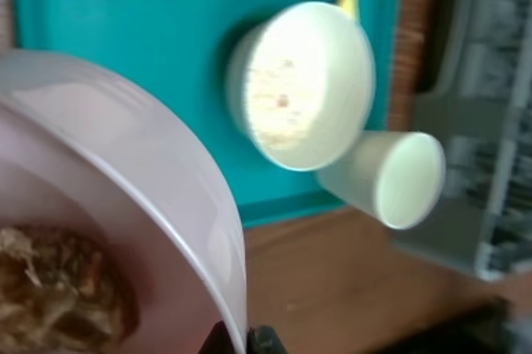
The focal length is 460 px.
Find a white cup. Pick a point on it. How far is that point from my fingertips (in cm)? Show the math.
Where the fingertips would meet: pixel (238, 344), depth ≈ 9.5 cm
White cup: pixel (387, 177), depth ≈ 34.2 cm
Ahead = object depth − fingertip depth = 34.2 − 9.5 = 24.7 cm
Right of the fingertips ≈ 10.9 cm
Down from the fingertips ≈ -3.8 cm
Distance = √(ahead² + right² + down²) = √(24.7² + 10.9² + (-3.8)²) = 27.3 cm
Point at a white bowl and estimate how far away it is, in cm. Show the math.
Pixel: (312, 30)
Edges: (251, 137), (361, 28)
Apparent span = √((361 − 251)² + (137 − 28)²) = 155 px
Physical span ≈ 11.6 cm
Distance = focal length × physical span ÷ apparent span = 460 × 11.6 ÷ 155 = 34.4 cm
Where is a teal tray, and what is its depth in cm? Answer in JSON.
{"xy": [160, 32], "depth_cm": 30.4}
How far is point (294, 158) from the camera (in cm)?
34.9
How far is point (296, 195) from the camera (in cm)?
40.4
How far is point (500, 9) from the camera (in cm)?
39.4
